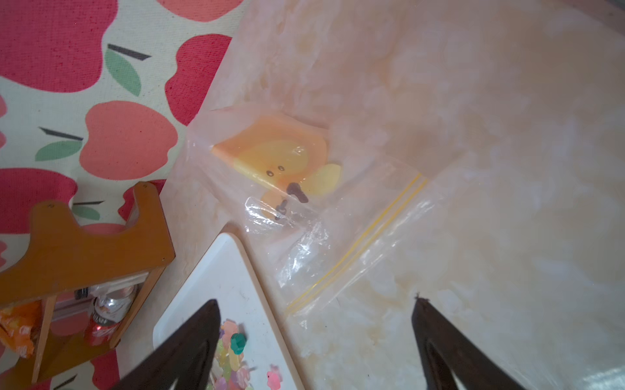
Which is nearer to the fingers' tips: the ziploc bag located at column 315, row 195 or the yellow zip strip located at column 289, row 310? Answer in JSON.
Answer:
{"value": "ziploc bag"}
